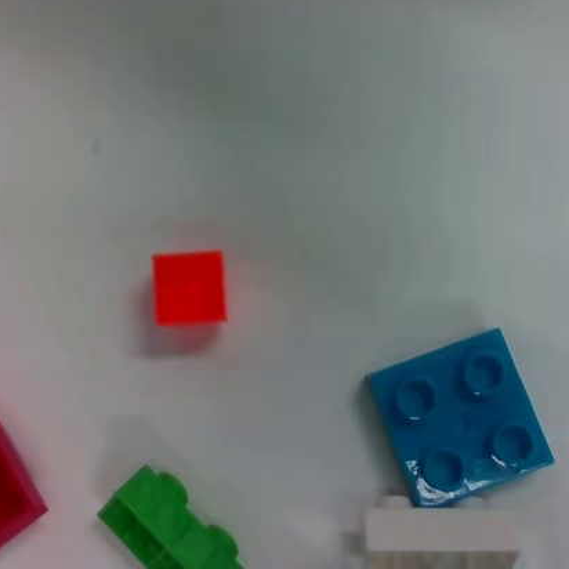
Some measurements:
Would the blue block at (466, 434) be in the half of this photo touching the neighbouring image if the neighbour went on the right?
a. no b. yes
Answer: b.
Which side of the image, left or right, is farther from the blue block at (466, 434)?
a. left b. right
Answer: a.
